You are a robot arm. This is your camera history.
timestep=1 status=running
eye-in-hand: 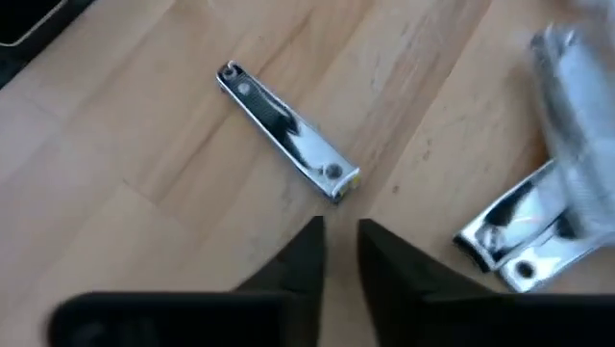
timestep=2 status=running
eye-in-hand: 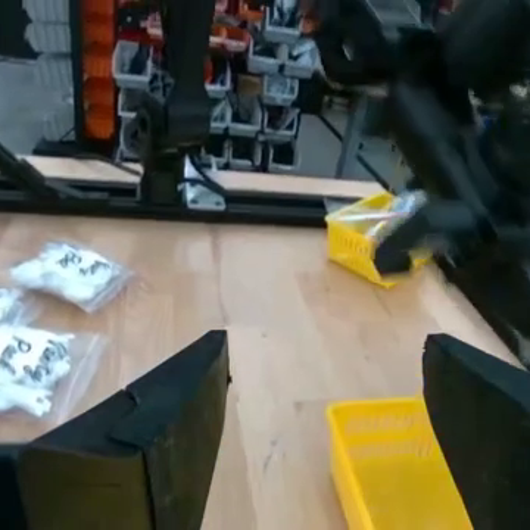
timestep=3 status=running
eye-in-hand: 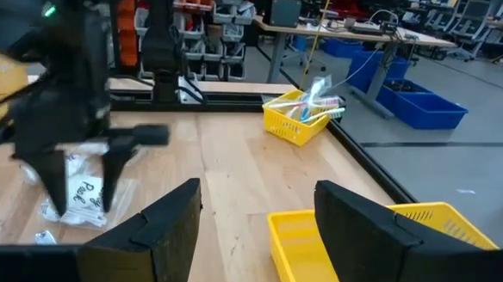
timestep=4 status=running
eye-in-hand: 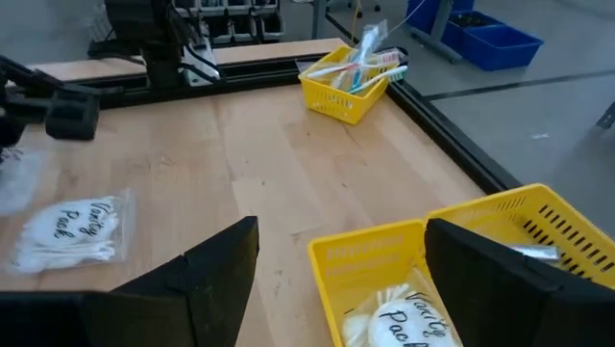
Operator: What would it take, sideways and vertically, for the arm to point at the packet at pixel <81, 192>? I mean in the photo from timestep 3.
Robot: left by 20.6 centimeters, down by 13.6 centimeters
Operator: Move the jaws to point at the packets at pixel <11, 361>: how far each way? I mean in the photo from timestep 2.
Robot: left by 21.2 centimeters, down by 13.8 centimeters
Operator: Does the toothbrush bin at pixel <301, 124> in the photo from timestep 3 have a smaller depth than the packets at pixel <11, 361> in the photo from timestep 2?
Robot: no
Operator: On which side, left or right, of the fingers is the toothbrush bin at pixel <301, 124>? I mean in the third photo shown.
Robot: right
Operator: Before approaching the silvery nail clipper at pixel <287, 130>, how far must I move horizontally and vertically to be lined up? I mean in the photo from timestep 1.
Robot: left by 1.9 centimeters, up by 2.8 centimeters
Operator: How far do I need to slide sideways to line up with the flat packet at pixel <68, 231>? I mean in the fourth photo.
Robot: left by 24.4 centimeters
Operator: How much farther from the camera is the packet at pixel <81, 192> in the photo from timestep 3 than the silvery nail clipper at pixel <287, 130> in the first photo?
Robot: 24.2 centimeters
